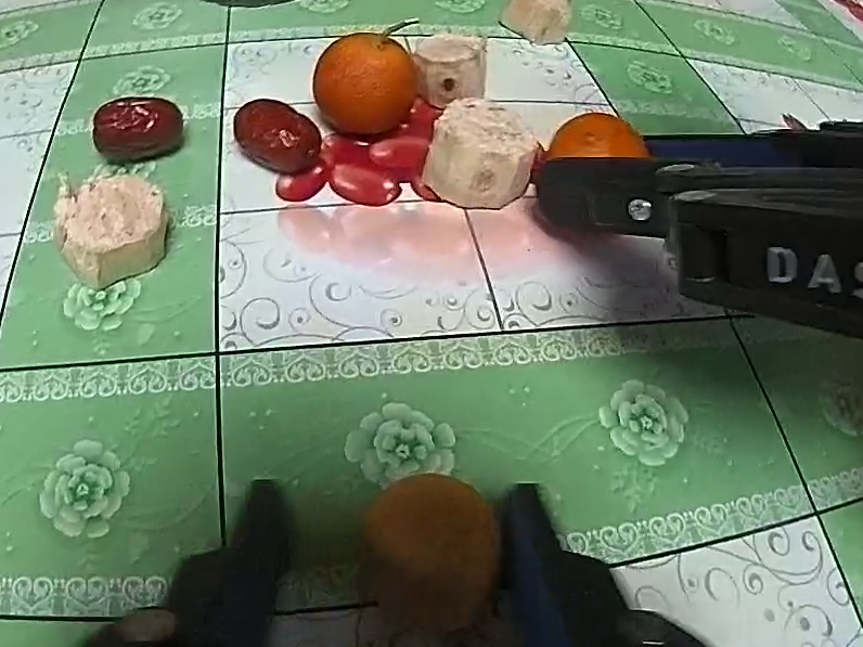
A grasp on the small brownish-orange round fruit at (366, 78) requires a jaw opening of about 3.1cm.
